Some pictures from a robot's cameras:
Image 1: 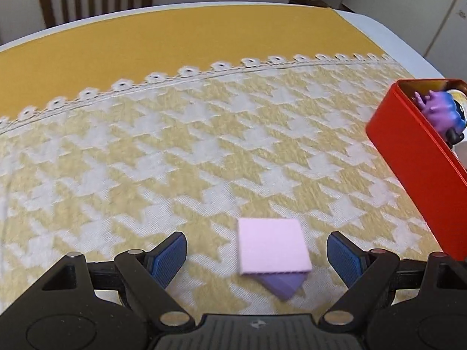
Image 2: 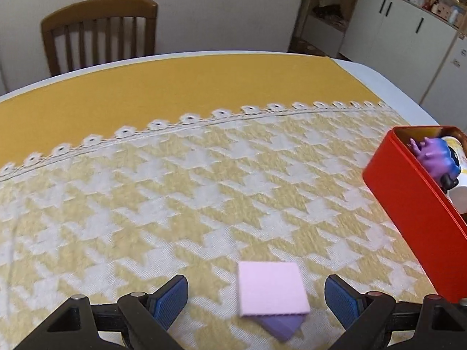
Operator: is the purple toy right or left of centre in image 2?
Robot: right
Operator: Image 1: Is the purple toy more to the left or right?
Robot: right
